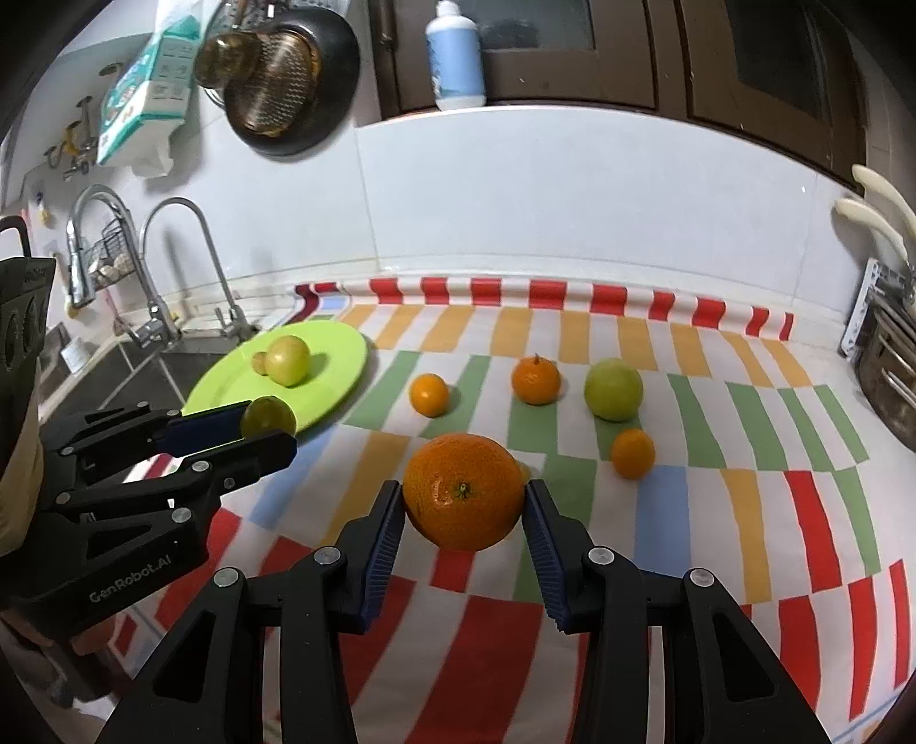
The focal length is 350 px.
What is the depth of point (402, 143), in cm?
33.6
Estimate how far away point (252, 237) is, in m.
0.462
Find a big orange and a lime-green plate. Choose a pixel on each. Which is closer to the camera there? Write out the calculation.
Big orange: at (462, 484), depth ≈ 10.3 cm
Lime-green plate: at (338, 347), depth ≈ 36.6 cm
Depths: 10.3 < 36.6
Closer to the camera: big orange
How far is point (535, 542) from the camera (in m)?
0.092
